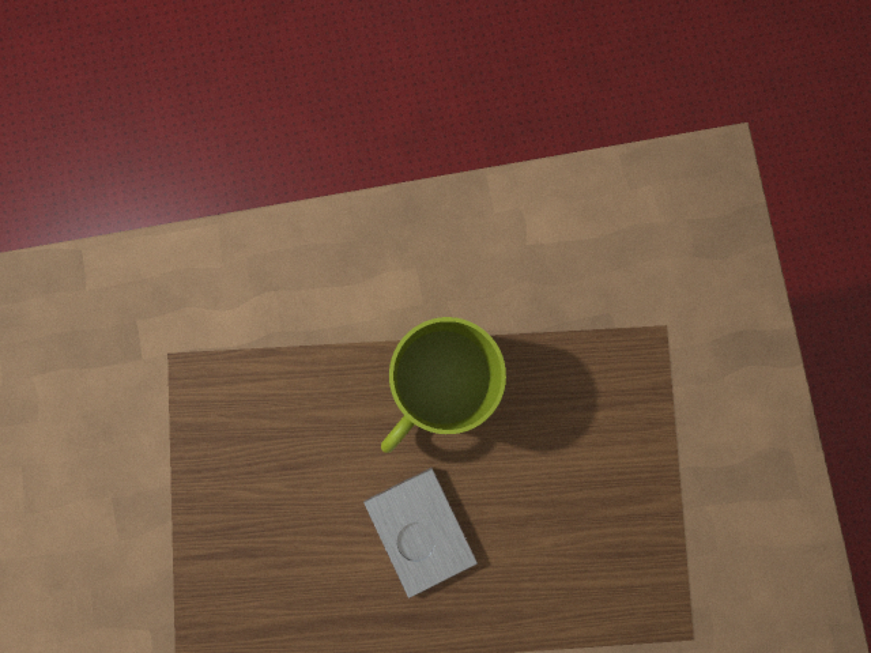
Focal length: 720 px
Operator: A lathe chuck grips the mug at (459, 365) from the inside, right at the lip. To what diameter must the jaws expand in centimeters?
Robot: 7.8
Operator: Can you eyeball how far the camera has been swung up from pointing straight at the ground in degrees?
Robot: 5
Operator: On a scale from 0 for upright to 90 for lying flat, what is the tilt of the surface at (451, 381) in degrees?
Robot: 90
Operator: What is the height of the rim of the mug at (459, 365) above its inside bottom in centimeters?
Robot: 8.4
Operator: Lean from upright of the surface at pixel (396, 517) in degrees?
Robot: 90
